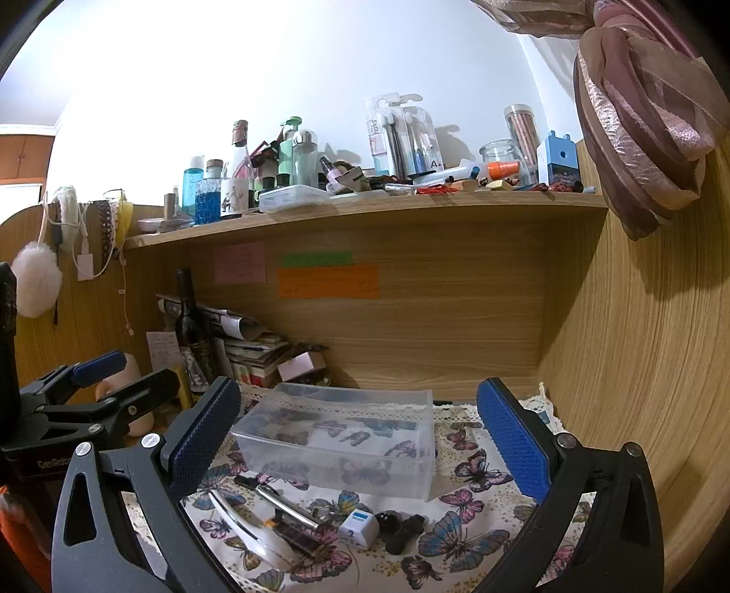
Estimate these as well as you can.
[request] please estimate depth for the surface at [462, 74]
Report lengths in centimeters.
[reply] 40.7 cm
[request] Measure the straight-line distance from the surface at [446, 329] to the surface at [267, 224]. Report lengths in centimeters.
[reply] 36.1 cm
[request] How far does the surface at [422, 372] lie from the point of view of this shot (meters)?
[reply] 0.531 m
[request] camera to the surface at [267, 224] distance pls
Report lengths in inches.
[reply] 12.5 in
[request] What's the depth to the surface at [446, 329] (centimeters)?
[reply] 50.5 cm
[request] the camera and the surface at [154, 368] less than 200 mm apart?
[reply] no
